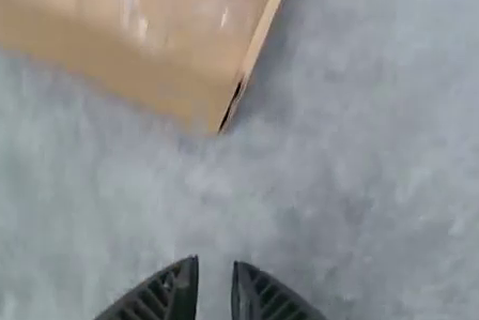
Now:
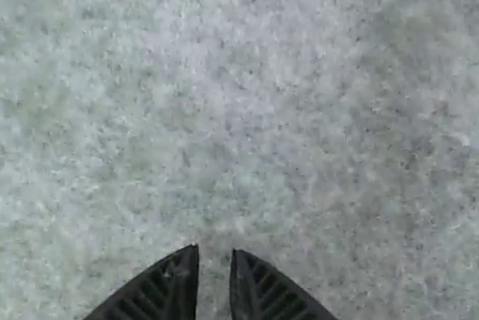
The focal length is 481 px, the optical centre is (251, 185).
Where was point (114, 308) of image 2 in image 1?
on the gripper
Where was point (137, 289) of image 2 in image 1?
on the gripper
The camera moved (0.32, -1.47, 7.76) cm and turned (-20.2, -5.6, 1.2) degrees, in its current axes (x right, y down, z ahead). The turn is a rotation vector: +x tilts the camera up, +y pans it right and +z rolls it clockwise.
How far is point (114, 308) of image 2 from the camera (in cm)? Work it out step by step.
In image 1: it moves with the camera, so can't triangulate
Depth ≈ 9.9 cm
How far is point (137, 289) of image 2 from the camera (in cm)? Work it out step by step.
In image 1: it moves with the camera, so can't triangulate
Depth ≈ 10.6 cm
